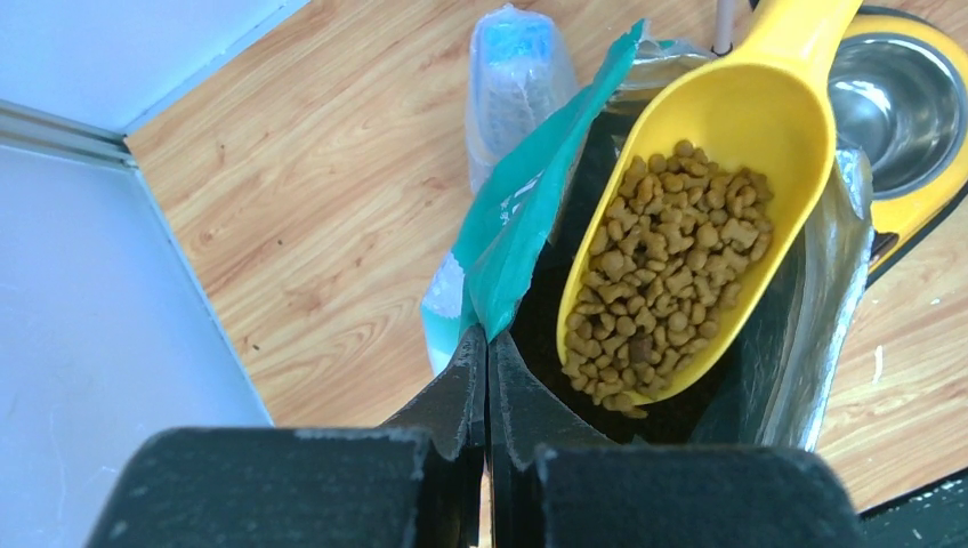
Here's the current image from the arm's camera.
In the real world, the longest dimension of the brown pet food is about 9.0 centimetres.
The segment joining the scoop at pixel [748, 105] and the brown pet food at pixel [684, 234] has a length of 4.2 centimetres.
A gripper closing on the brown pet food needs an opening of about 4.8 centimetres.
